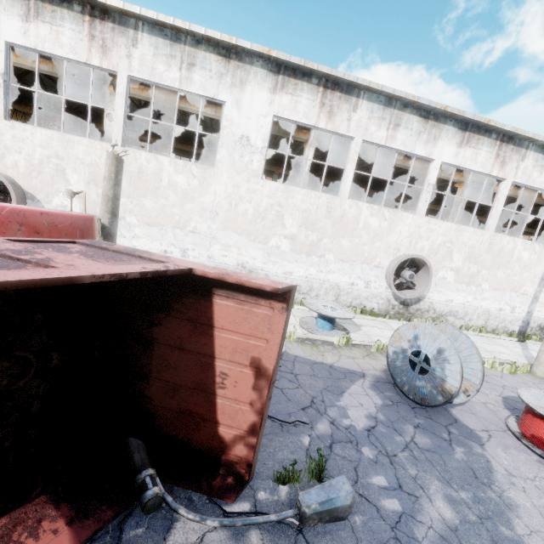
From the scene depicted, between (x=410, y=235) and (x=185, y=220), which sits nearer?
(x=185, y=220)

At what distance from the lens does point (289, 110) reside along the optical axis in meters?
11.4

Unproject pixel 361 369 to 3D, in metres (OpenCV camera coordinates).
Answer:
(2.73, 2.96, 8.28)

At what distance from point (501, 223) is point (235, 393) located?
3910 cm

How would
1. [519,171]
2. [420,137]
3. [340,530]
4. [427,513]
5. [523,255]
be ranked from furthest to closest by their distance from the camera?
[523,255] > [519,171] > [420,137] > [427,513] > [340,530]

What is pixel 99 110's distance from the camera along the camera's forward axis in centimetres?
2450

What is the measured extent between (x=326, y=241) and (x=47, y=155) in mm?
12006

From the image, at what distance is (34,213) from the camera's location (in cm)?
450

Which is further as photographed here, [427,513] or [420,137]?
[420,137]

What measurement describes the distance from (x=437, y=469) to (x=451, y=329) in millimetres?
3461

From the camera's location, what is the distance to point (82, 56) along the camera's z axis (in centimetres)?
1005

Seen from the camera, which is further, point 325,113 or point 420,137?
point 420,137

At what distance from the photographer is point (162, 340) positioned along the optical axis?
12.3 ft

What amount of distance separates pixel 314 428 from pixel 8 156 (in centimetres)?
1421

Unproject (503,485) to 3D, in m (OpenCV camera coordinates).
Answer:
(4.27, 3.95, 5.02)

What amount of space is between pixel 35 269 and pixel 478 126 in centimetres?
1699

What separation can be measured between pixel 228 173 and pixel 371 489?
11144 millimetres

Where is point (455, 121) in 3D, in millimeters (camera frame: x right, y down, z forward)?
(8413, -6890, 12492)

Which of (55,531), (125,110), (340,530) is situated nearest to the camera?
(55,531)

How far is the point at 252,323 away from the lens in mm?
3547

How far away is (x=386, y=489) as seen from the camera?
4.46m

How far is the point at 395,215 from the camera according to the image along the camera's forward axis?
1311cm

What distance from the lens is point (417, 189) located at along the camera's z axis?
29.7m
